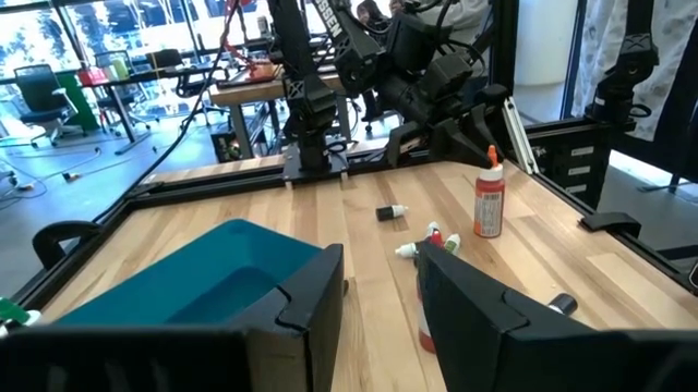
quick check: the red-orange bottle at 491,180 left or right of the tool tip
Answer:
Easy: right.
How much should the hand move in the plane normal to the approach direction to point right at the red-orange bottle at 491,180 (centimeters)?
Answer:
Shift 15.7 centimeters right and 6.7 centimeters down.
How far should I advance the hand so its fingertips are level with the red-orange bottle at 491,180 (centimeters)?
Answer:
I'd say 31.0 centimeters.
